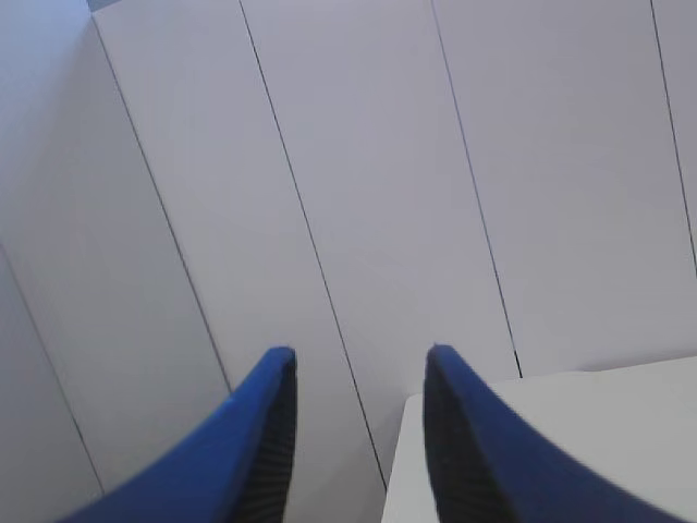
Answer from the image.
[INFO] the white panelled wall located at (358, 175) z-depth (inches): 46.0
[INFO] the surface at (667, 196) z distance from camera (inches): 41.8
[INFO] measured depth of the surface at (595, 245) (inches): 43.7
